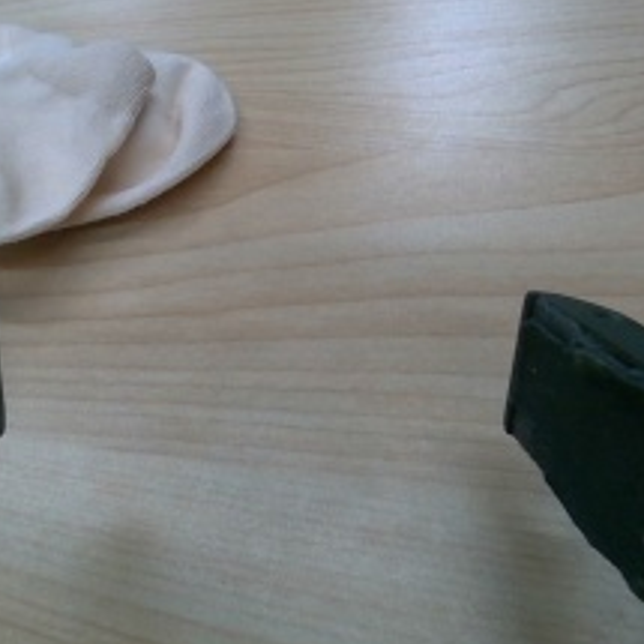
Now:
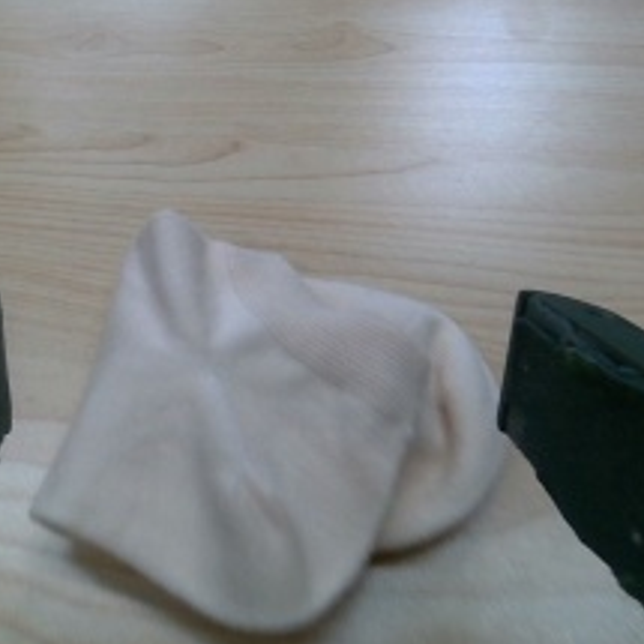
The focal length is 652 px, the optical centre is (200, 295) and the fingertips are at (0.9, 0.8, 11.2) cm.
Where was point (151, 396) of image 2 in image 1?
out of view
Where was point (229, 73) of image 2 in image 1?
out of view
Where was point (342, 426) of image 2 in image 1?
[74, 122]
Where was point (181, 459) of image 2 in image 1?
out of view
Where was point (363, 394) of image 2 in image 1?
[91, 94]
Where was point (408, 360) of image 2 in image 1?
[133, 64]
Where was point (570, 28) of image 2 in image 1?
out of view
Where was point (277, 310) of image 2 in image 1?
[38, 54]
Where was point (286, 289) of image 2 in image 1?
[55, 46]
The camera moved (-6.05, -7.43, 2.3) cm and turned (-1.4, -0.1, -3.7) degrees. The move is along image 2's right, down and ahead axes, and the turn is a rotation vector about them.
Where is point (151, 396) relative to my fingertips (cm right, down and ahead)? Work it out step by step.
In image 1: out of view, so can't triangulate
Depth by eye ≈ 17.0 cm
Right of the camera = (x - centre x) × depth / focal length = (151 - 200) × 17.0 / 652 = -1.3 cm
Down from the camera = (y - centre y) × depth / focal length = (396 - 295) × 17.0 / 652 = 2.6 cm
Offset = (right, down, depth) - fingertips = (-1.3, 2.6, 17.0) - (0.9, 0.8, 11.2) = (-2.2, 1.8, 5.8) cm
Would closing now pinch that exact spot? no
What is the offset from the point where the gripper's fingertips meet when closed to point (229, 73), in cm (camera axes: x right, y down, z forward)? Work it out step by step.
In image 1: out of view, so can't triangulate
Depth by eye ≈ 24.9 cm
Right of the camera = (x - centre x) × depth / focal length = (229 - 200) × 24.9 / 652 = 1.1 cm
Down from the camera = (y - centre y) × depth / focal length = (73 - 295) × 24.9 / 652 = -8.5 cm
Offset = (right, down, depth) - fingertips = (1.1, -8.5, 24.9) - (0.9, 0.8, 11.2) = (0.2, -9.3, 13.7) cm
Would closing now pinch that exact spot? no
